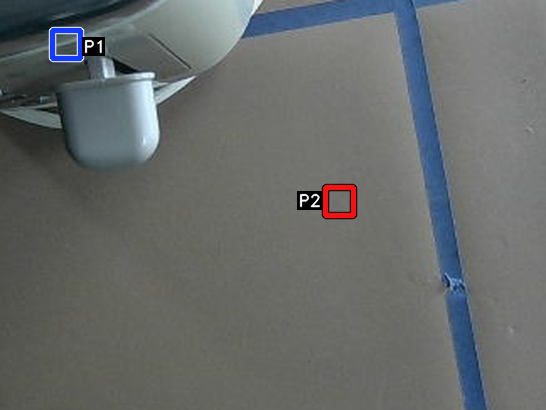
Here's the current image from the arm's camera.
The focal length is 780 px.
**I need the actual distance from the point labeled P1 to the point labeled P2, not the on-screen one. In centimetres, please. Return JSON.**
{"answer_cm": 19.2}

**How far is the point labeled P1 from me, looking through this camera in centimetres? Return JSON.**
{"answer_cm": 18.8}

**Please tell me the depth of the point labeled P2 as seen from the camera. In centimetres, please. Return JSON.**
{"answer_cm": 35.9}

